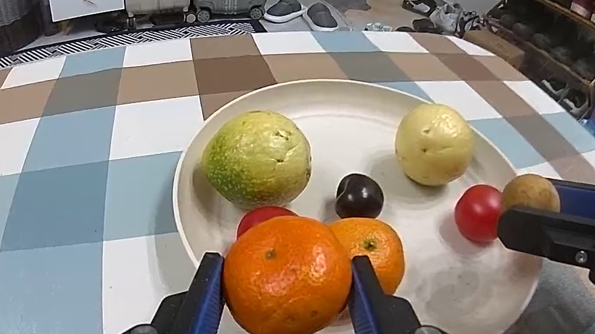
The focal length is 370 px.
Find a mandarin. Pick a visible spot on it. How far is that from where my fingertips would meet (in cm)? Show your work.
Where the fingertips would meet: at (285, 263), depth ≈ 13.1 cm
Mandarin: at (288, 270), depth ≈ 10.3 cm
Ahead = object depth - fingertip depth = 10.3 - 13.1 = -2.8 cm
Right of the fingertips ≈ 0.1 cm
Down from the fingertips ≈ -0.6 cm
Straight-line distance = √(ahead² + right² + down²) = √((-2.8)² + 0.1² + (-0.6)²) = 2.9 cm
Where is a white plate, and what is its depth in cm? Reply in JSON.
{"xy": [466, 289], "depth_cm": 16.5}
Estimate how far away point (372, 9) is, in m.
1.915
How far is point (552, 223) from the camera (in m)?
0.116
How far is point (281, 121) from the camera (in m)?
0.175
